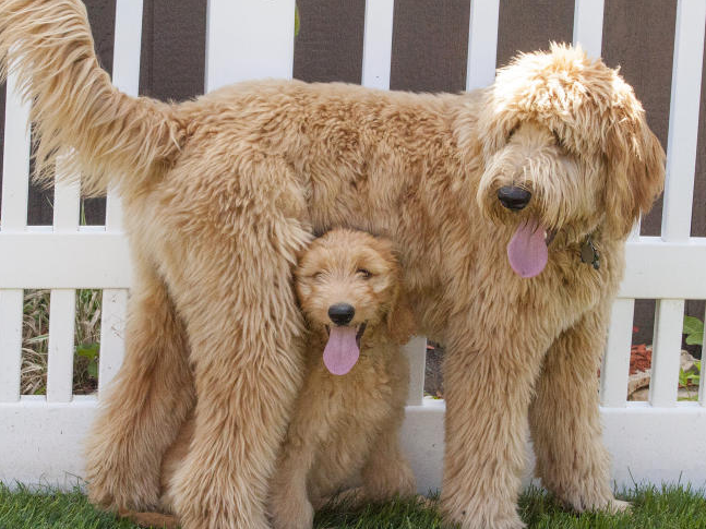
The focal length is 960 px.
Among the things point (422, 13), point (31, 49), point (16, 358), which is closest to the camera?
point (31, 49)

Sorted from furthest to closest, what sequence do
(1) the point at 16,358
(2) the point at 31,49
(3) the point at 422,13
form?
(3) the point at 422,13 > (1) the point at 16,358 > (2) the point at 31,49

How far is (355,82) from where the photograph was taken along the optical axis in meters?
5.16

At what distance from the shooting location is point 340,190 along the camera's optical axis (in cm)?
287

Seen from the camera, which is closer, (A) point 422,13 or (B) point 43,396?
(B) point 43,396

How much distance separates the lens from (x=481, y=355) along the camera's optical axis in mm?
2909

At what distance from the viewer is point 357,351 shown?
2767 mm

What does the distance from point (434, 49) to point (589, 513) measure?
9.45 feet

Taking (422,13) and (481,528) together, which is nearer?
(481,528)

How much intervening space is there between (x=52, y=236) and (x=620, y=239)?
195 cm

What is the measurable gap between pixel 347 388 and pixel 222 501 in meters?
0.49

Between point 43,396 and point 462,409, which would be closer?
point 462,409

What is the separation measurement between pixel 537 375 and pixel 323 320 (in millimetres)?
753

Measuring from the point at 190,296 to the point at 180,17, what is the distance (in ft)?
8.50

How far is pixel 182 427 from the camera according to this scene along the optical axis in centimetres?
312

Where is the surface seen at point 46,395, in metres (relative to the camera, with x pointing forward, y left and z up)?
(3.57, 1.15, -0.49)

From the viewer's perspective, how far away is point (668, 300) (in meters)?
3.72

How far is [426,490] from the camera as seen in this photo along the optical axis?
3649 millimetres

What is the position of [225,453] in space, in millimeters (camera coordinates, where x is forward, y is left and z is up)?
(2771, 371, -548)

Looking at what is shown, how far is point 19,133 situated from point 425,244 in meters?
1.56

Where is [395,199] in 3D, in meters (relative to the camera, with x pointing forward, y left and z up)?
(2.89, -0.13, 0.20)

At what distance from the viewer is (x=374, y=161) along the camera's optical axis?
2.86 meters

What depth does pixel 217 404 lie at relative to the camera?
9.19 feet
